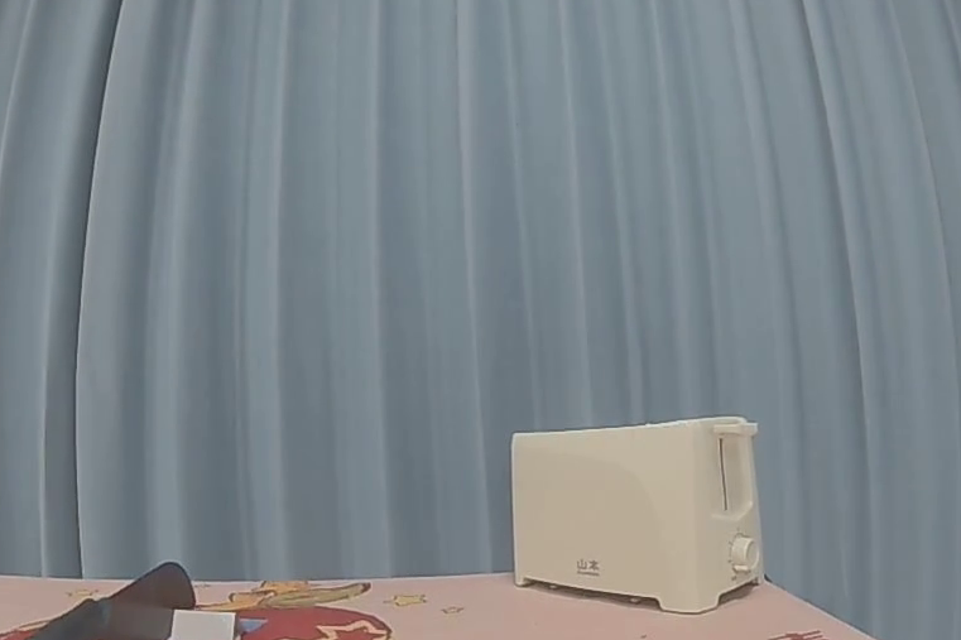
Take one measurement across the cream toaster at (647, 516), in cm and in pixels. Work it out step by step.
Actual span ≈ 23.5 cm
Edges: (514, 523), (757, 512)
Span in pixels = √((757 − 514)² + (523 − 512)²) = 243 px
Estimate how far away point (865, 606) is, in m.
1.223
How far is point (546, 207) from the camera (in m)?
1.255
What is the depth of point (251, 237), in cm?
124.4
